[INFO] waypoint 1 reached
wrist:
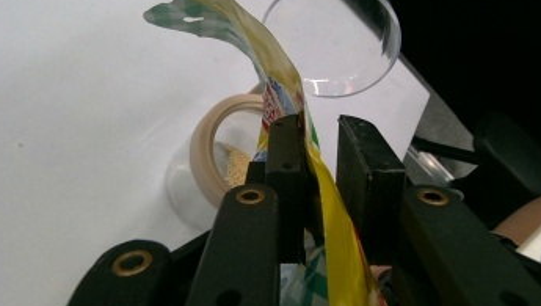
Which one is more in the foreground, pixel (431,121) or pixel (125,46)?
pixel (125,46)

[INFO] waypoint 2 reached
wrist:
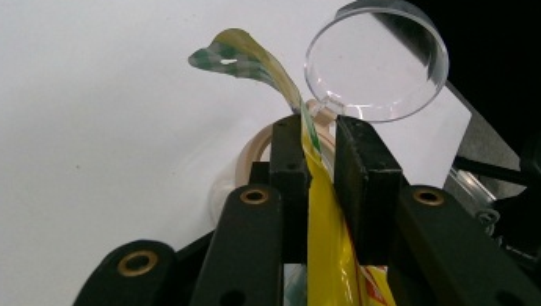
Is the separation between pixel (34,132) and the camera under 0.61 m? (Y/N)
Y

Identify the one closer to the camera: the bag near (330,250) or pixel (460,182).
bag near (330,250)

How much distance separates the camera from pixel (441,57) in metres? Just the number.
0.173

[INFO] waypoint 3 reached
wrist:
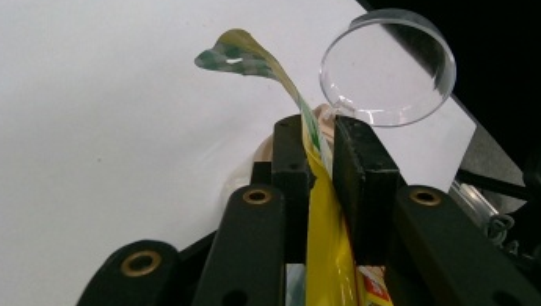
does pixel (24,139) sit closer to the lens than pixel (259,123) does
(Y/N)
Y

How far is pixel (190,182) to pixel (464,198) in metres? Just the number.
1.348

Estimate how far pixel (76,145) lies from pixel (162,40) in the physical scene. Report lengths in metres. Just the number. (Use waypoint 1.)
0.119

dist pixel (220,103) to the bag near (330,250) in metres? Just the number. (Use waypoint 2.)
0.247

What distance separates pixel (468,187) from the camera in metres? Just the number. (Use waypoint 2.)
1.328

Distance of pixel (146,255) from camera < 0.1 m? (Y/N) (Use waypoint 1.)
Y

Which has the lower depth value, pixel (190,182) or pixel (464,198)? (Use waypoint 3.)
pixel (190,182)

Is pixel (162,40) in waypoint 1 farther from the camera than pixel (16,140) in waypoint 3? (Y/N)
Y

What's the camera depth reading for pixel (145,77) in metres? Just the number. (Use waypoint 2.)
0.292

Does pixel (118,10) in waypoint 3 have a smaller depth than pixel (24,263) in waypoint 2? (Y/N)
N

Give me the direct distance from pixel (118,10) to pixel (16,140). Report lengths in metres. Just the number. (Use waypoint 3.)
0.142

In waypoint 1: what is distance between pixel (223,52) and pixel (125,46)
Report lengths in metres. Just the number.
0.089

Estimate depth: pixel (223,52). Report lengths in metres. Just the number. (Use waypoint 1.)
0.331

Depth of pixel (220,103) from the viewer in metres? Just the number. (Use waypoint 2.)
0.312

